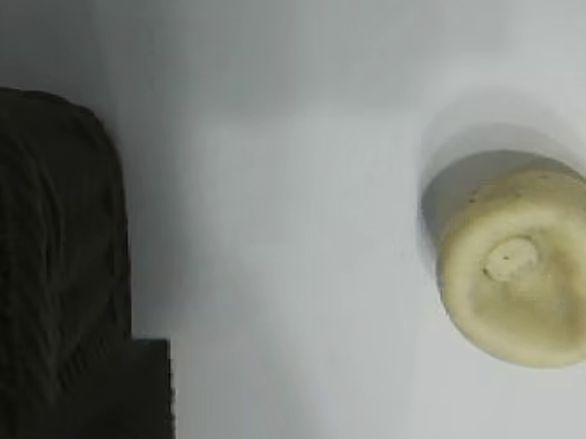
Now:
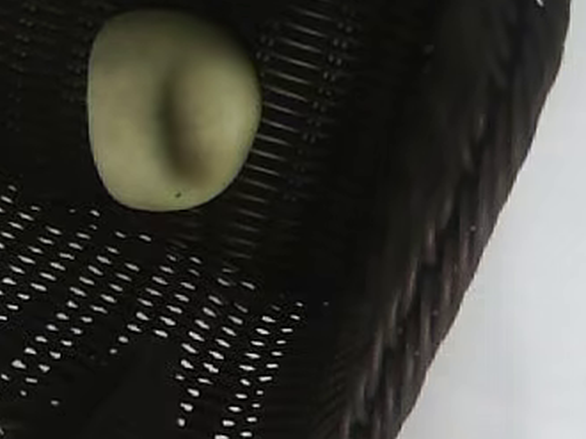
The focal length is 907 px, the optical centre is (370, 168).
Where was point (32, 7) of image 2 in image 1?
out of view
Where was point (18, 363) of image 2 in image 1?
out of view
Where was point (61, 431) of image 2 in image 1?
on the gripper
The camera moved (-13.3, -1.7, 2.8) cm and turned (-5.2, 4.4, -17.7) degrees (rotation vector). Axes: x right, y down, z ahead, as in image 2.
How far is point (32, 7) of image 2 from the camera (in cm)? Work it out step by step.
Match in image 1: out of view, so can't triangulate
Estimated depth: about 30.8 cm
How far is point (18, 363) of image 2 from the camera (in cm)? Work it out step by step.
Match in image 1: out of view, so can't triangulate
Estimated depth: about 26.8 cm
